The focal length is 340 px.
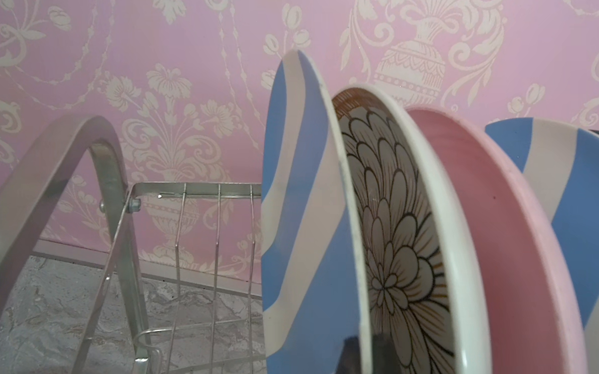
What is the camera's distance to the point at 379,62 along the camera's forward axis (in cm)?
37.1

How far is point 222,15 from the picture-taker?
0.38m

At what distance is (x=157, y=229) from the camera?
59.4 centimetres

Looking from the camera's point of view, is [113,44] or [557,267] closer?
[557,267]

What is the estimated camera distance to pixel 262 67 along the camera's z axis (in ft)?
1.32

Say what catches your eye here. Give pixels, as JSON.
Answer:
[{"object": "striped plate", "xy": [303, 233]}]

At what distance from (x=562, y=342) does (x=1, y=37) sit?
58.1cm

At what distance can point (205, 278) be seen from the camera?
61.5 centimetres

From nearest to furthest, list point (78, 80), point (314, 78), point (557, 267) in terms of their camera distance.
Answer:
point (557, 267) → point (314, 78) → point (78, 80)

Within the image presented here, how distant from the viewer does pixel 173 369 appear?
1.639 ft

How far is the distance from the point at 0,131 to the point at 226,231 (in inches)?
12.42

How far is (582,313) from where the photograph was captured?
15.1 centimetres

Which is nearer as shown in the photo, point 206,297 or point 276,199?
point 276,199

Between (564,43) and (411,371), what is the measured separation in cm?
37.2

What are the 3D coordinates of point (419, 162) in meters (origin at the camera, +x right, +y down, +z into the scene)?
(0.040, -0.008, 0.105)

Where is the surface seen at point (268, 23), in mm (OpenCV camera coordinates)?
(-31, -168, 373)

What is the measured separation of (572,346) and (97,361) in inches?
21.69

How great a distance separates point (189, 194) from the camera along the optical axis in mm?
273
